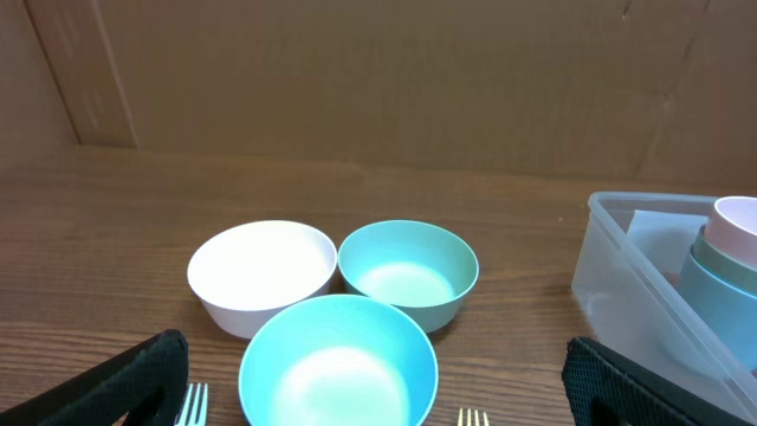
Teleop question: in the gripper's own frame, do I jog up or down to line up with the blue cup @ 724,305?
Down.
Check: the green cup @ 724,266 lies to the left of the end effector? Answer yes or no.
No.
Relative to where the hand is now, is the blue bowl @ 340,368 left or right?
Left.
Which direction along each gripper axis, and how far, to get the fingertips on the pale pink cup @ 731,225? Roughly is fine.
Right: 23 cm, down: 4 cm, forward: 14 cm.
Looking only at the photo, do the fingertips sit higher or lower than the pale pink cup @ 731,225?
Lower.
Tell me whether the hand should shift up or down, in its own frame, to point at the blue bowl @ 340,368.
Down.
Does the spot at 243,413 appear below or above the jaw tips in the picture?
Below.
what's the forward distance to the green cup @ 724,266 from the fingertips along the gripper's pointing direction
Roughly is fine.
14 cm.
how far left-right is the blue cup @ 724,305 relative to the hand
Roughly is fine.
Right: 23 cm.
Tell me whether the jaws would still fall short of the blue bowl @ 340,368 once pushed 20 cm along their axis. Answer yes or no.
No.
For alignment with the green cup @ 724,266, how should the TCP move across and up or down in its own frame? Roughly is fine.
Right: 23 cm, down: 7 cm.
